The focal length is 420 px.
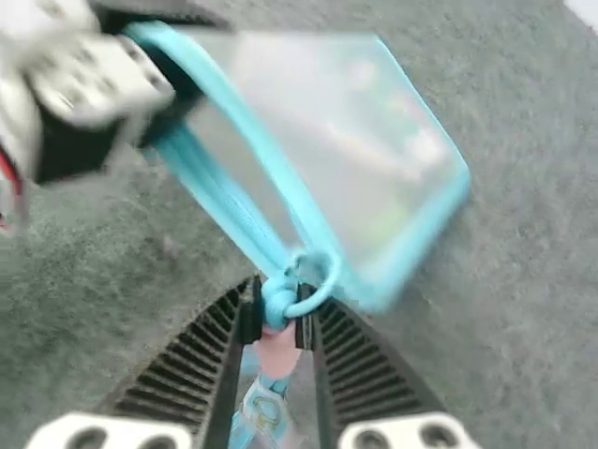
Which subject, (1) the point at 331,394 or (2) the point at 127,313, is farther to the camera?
(2) the point at 127,313

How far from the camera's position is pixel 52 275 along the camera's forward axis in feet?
0.828

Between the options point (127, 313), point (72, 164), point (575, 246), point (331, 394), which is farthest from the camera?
point (575, 246)

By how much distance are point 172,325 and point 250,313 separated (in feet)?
0.485

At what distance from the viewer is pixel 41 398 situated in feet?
0.758

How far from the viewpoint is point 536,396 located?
0.874 ft

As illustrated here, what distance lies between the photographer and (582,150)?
342 millimetres

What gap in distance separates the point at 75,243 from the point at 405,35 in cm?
29.4

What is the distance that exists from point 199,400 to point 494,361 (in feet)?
0.793

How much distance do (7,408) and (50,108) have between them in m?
0.190

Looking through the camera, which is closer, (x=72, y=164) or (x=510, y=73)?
(x=72, y=164)

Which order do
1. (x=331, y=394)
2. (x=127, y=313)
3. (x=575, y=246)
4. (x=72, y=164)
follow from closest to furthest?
(x=331, y=394) → (x=72, y=164) → (x=127, y=313) → (x=575, y=246)

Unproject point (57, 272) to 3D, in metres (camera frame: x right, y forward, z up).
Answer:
(-0.142, 0.253, -0.028)

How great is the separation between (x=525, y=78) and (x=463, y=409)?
0.893ft

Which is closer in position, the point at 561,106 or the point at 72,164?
the point at 72,164

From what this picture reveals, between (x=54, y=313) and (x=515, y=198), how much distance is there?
12.54 inches

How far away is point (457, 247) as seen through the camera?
0.964 ft

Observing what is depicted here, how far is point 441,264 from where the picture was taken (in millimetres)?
287

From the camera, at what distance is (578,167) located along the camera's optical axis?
1.098 feet

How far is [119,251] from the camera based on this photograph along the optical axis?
26.1 cm

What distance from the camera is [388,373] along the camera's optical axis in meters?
0.092

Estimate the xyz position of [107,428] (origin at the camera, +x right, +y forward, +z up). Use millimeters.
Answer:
(-32, 72, -34)

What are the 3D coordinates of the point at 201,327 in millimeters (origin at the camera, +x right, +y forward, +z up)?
(-24, 107, -26)
